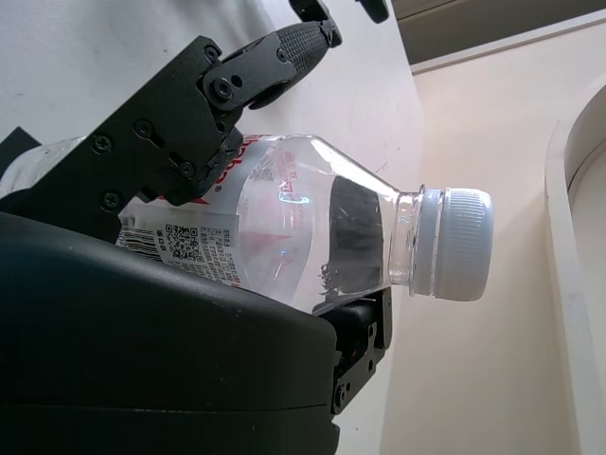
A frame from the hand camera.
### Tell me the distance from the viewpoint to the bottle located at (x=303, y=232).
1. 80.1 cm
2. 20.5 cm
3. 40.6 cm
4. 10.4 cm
4

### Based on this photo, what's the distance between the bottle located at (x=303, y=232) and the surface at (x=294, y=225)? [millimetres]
3 mm.

